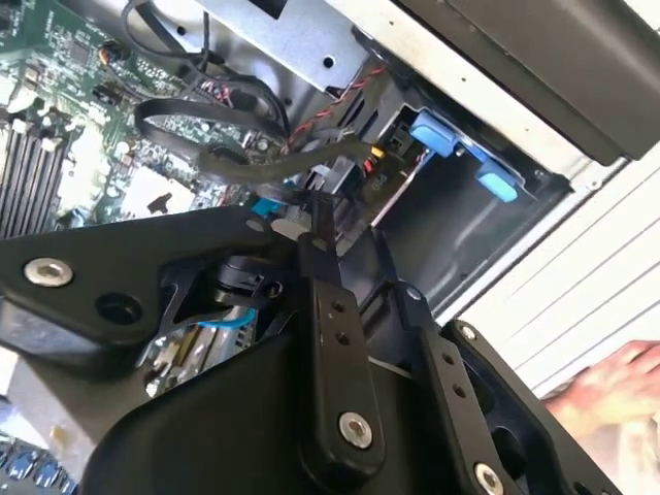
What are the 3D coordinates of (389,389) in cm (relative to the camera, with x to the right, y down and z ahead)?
(1.3, 3.1, 8.7)

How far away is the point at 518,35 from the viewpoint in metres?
0.120

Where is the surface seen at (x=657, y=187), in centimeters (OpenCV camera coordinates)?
(25.1, -4.5, 30.8)

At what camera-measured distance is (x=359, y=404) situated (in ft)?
0.233

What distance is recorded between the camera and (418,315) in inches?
4.39

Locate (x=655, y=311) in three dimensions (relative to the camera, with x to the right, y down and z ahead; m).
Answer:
(0.306, 0.062, 0.378)

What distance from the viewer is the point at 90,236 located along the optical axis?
7.8 centimetres

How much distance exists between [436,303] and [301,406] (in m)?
0.131

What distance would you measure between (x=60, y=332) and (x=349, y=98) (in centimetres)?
17.3

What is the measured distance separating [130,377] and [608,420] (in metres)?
0.668

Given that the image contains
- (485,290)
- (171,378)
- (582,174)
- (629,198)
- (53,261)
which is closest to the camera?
(53,261)

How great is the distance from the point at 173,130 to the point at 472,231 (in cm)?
21.9

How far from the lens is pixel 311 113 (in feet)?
0.951

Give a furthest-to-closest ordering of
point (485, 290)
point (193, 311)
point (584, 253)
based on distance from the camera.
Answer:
1. point (584, 253)
2. point (485, 290)
3. point (193, 311)

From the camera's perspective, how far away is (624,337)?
0.398 m

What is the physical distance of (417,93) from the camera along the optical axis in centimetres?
14.9

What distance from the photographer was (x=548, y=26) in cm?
11.8

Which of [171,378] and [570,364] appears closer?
[171,378]

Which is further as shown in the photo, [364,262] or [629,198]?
[629,198]

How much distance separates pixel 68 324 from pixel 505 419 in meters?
0.094

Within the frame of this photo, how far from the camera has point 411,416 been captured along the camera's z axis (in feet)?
0.273

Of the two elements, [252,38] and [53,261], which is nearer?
[53,261]
